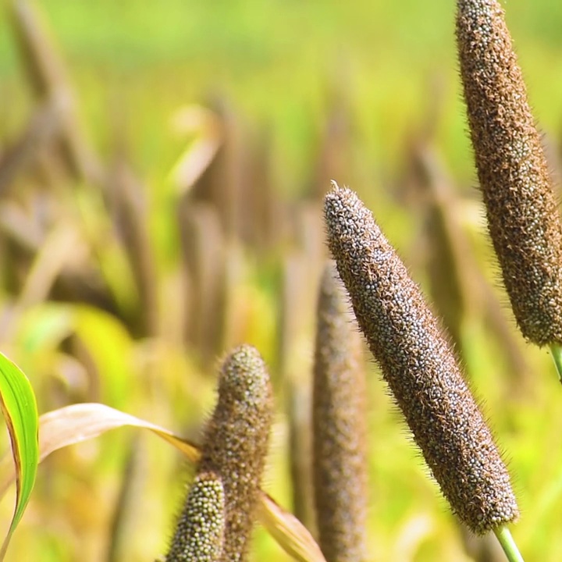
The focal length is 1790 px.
Measured point to point, the cluster of millet spikes seen at column 421, row 367 and the spot at column 249, row 412 are 135 millimetres apart.
The 3D distance between the spot at column 434, row 400 and the spot at column 364, row 293 comes to 75 millimetres.
Of the spot at column 434, row 400 and the spot at column 326, row 388, the camera is farther from the spot at column 326, row 388.
Along the camera's viewing axis, the cluster of millet spikes seen at column 421, row 367 is 990 millimetres out.
